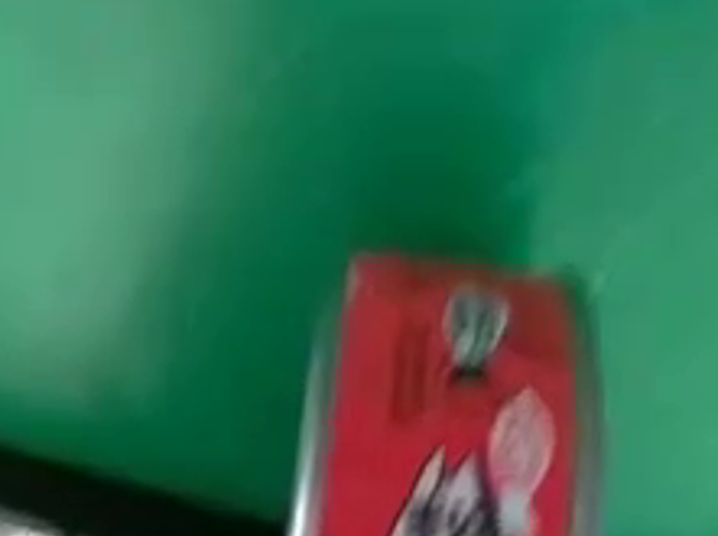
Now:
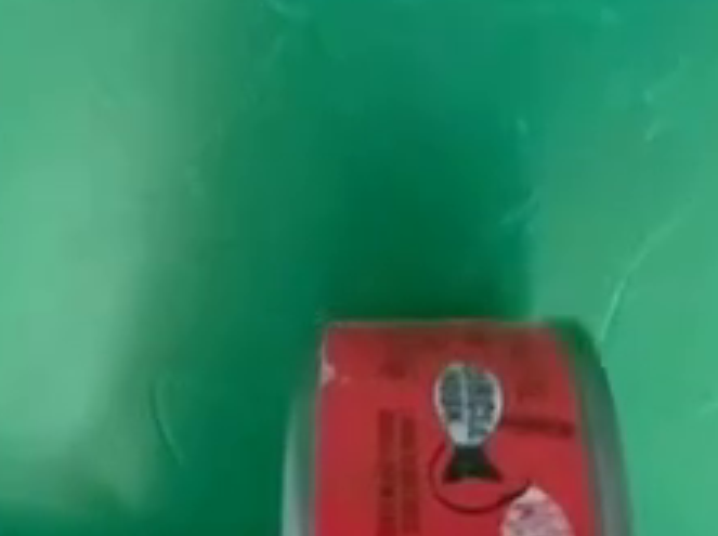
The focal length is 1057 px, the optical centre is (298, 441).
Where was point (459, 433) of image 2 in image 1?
[464, 348]
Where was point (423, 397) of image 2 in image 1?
[436, 317]
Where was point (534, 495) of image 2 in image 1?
[523, 401]
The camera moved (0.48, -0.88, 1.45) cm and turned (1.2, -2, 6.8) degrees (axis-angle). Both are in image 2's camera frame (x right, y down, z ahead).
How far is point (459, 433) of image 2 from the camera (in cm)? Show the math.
In image 1: (464, 348)
Lens distortion: small
With the camera's turn undone = (464, 348) rotated by (-1.2, 2, -6.8) degrees = (491, 348)
Shift in y = 348 − 433 = -85 px
Pixels from centre = 348 − 441 = -93 px
Depth = (focal length × move down − pixels from centre × move ahead) ÷ shift = (1057 × (-0.88) − (-93) × 1.45) ÷ (-85) = (-930.16 − (-134.85)) ÷ (-85) = -795.31 ÷ (-85) = 9.4 cm
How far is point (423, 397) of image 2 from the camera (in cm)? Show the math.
In image 1: (436, 317)
Lens distortion: small
With the camera's turn undone = (436, 317) rotated by (-1.2, 2, -6.8) degrees = (459, 321)
Shift in y = 321 − 397 = -76 px
Pixels from centre = 321 − 441 = -120 px
Depth = (focal length × move down − pixels from centre × move ahead) ÷ shift = (1057 × (-0.88) − (-120) × 1.45) ÷ (-76) = (-930.16 − (-174)) ÷ (-76) = -756.16 ÷ (-76) = 9.9 cm
